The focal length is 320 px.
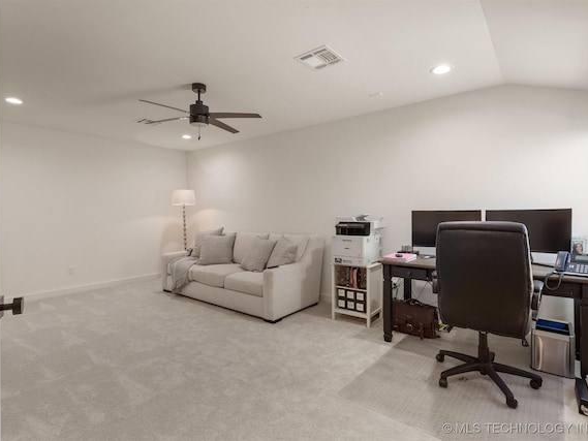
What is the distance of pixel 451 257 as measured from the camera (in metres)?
2.13

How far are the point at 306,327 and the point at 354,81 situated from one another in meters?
2.55

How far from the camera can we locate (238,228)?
5554 mm

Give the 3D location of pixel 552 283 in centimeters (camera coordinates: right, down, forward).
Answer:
(188, 46, 226)

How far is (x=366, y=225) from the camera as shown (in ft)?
11.4

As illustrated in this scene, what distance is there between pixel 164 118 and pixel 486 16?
144 inches

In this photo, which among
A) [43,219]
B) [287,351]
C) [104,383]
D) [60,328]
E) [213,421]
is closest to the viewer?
[213,421]

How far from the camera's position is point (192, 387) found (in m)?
2.27

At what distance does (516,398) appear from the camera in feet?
6.80

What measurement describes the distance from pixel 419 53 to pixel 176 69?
200 centimetres

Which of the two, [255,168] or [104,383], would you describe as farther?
[255,168]

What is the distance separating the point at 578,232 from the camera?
2714 millimetres

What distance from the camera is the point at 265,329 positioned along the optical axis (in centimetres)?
333

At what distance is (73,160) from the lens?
16.0 ft

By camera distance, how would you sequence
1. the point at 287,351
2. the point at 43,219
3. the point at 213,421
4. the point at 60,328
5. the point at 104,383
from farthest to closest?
1. the point at 43,219
2. the point at 60,328
3. the point at 287,351
4. the point at 104,383
5. the point at 213,421

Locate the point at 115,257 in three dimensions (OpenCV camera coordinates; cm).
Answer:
(-299, 62, 534)

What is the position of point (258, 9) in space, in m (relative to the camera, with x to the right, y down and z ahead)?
(-0.21, -1.28, 1.93)

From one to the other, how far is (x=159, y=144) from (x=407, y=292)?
4795 millimetres

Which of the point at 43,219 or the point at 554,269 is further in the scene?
the point at 43,219

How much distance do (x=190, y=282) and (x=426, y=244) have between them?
3159 millimetres

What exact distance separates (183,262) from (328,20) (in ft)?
12.4

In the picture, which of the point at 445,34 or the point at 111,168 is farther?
the point at 111,168

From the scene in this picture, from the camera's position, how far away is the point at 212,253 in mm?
4715
